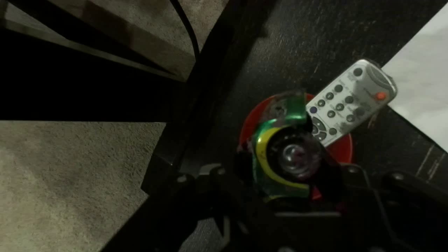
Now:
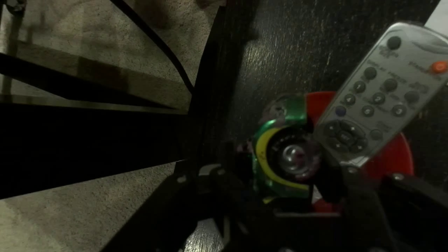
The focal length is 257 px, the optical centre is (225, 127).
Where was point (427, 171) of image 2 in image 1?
[362, 165]
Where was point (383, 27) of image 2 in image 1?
[360, 54]
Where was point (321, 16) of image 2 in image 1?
[319, 33]
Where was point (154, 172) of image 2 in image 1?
[141, 128]
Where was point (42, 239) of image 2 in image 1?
[18, 169]
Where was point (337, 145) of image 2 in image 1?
hidden
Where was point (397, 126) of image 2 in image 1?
[347, 128]
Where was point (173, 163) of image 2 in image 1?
[162, 124]
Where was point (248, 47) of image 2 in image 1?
[257, 42]
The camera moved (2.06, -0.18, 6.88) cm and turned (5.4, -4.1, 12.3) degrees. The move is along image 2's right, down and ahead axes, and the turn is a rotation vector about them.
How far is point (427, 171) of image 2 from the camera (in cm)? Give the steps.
Same point in image 1: (362, 165)
Lens distortion: small
Without the rotation = (362, 165) rotated by (-5.4, 4.1, -12.3) degrees = (397, 158)
Shift in x = 397 - 427 = -30 px
Pixels from centre = 397 - 225 = 172 px
Depth = (focal length × move right - pixels from centre × move ahead) / shift = (257 × 2.06 - 172 × 6.88) / (-30) = (529.42 - 1183.36) / (-30) = -653.94 / (-30) = 21.8 cm
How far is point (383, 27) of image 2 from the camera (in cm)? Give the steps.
Same point in image 1: (360, 54)
Lens distortion: small
Without the rotation = (360, 54) rotated by (-5.4, 4.1, -12.3) degrees = (364, 48)
Shift in y = 48 - 27 = 21 px
Pixels from centre = 48 - 127 = -79 px
Depth = (focal length × move down - pixels from centre × move ahead) / shift = (257 × (-0.18) - (-79) × 6.88) / 21 = (-46.26 - (-543.52)) / 21 = 497.26 / 21 = 23.7 cm
